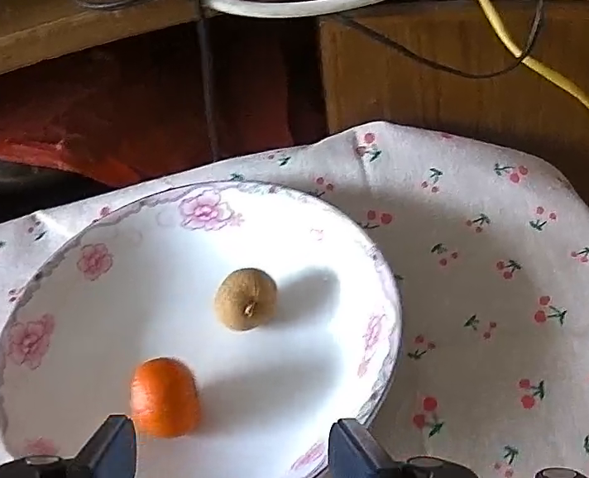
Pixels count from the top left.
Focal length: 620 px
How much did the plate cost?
I can't tell from a photo.
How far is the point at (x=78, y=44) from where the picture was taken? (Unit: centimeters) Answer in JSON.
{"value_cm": 29.3}
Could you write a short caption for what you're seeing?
A small orange fruit and a round brown one sit on a floral plate atop a patterned cloth.
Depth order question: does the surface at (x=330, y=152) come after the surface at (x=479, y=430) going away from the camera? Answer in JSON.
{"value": true}
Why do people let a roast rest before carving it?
Resting helps the meat hold on to its juices, so less runs out when it's cut.
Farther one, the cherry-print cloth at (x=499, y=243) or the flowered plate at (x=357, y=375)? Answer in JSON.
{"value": "cherry-print cloth"}
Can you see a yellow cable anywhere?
Yes, there's a yellow cable in the top right corner.
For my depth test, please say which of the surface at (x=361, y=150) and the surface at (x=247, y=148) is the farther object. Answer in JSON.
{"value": "surface at (x=247, y=148)"}
